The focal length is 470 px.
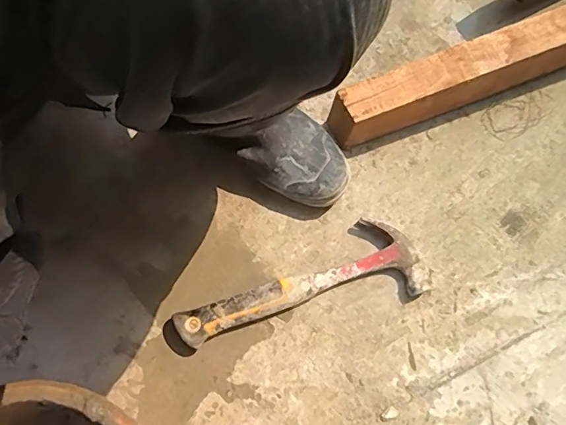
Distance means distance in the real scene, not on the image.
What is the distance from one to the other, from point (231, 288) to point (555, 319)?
1.223 ft

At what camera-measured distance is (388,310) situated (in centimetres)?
53.4

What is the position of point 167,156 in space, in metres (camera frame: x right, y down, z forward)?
(-0.142, -0.068, 0.581)

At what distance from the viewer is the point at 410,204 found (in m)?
0.575

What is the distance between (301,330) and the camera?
0.526 meters

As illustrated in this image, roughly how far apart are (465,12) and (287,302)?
0.475 meters

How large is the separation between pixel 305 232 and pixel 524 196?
0.276 m

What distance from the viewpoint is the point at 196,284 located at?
53.4 centimetres

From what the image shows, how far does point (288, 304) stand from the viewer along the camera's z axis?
1.685ft

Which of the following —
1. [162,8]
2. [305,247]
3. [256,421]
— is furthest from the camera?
[305,247]

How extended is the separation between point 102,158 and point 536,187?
533mm

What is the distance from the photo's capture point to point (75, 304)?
0.521m

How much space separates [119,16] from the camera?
16.3 cm

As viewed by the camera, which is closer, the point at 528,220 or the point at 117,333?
the point at 117,333

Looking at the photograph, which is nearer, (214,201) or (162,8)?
(162,8)

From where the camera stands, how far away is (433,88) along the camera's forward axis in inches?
21.02

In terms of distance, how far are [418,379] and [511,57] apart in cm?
37.9

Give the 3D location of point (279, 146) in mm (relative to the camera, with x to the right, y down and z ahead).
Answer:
(-4, -73, 526)

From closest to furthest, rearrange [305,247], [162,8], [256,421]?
[162,8], [256,421], [305,247]

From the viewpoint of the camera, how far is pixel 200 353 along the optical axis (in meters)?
0.514

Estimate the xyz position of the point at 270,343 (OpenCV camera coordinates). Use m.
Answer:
(-0.014, 0.144, 0.520)

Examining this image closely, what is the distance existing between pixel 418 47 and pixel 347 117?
19.0 centimetres

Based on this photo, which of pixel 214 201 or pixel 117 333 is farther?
pixel 214 201
